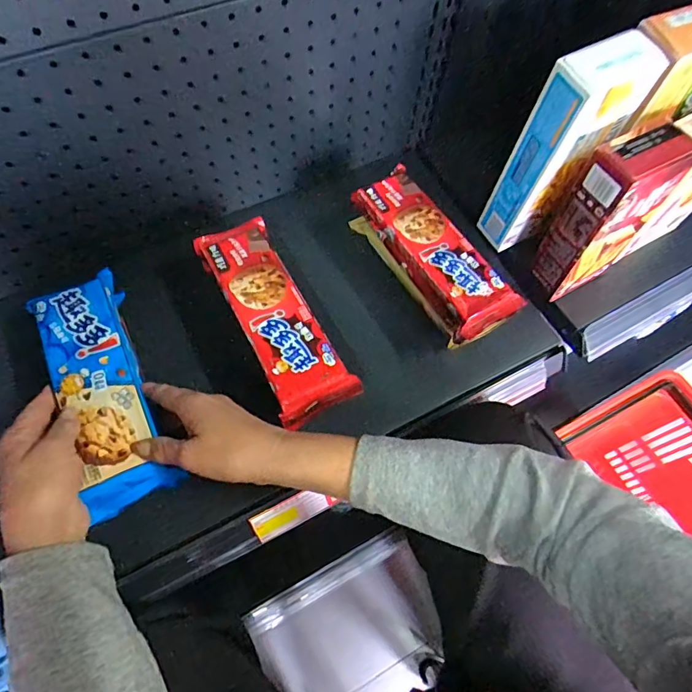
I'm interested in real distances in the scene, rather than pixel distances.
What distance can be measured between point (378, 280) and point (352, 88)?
0.215 m

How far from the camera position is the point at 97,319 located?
1.529 ft

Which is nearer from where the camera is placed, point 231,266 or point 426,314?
point 231,266

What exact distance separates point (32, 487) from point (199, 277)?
31.5 centimetres

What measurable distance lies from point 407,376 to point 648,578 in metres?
0.320

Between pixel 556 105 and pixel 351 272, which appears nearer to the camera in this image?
pixel 556 105

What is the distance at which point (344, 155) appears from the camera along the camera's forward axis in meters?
0.632

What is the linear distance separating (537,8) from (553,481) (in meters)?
0.539

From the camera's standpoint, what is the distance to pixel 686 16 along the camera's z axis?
449 millimetres

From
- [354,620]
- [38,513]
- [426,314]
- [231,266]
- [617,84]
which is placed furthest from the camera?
[354,620]

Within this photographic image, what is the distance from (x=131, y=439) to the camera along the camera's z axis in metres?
0.424

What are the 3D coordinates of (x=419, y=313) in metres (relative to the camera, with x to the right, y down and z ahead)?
(0.084, -0.038, 0.560)

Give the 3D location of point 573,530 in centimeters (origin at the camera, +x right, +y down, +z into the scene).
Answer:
(15.5, 12.5, 33.1)

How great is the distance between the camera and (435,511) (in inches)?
14.59

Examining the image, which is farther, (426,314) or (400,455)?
(426,314)

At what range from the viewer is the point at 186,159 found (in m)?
0.521

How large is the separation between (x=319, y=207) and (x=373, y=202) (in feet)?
0.388

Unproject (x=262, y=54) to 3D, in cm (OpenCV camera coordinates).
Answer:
(-7.9, -27.6, 46.3)

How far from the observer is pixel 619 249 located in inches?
21.45

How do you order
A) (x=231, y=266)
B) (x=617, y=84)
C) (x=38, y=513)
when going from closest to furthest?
(x=38, y=513) → (x=617, y=84) → (x=231, y=266)

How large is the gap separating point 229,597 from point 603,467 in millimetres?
738

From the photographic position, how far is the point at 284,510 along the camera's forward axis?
491 millimetres

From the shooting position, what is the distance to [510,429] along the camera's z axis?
0.507 m
